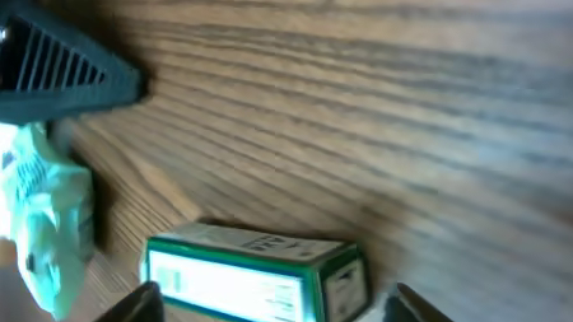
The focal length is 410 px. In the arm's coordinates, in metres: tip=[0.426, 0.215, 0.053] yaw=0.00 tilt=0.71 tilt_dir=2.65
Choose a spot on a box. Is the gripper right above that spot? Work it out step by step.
Box: at (282, 284)
Going straight down, the gripper lands at: (376, 240)
Gap right in the image ≈ -0.017 m
Gap up in the image ≈ -0.010 m
Image right, in the arm's axes = (cos(yaw), sin(yaw)) = (cos(0.00), sin(0.00)) = (1.000, 0.000)
Image up, in the arm's axes = (-sin(yaw), cos(yaw)) = (0.000, 1.000)
Move = gap right * image right + gap up * image up = -0.017 * (1.000, 0.000) + (-0.010) * (0.000, 1.000) = (-0.017, -0.010) m
New position = tip + move = (0.426, 0.215) + (-0.017, -0.010) = (0.409, 0.205) m
Distance to move = sqrt((-0.017)^2 + (-0.010)^2) = 0.01972 m
Lined up (within 0.02 m)? 0.01972 < 0.02, so yes
